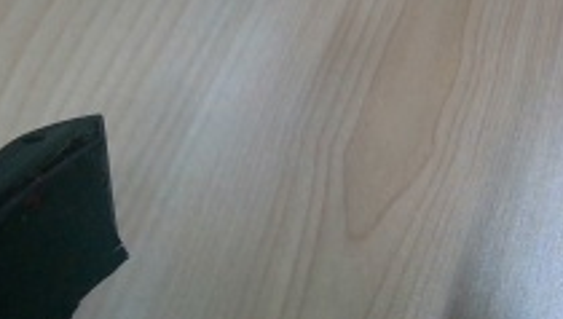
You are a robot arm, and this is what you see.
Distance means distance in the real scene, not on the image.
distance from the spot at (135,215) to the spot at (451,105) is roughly 9.1 cm
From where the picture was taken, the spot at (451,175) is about 15.1 cm away.
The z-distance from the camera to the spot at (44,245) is 7.6 cm.
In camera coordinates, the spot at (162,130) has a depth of 16.7 cm.
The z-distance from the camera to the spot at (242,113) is 16.7 cm.
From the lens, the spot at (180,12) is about 18.4 cm away.
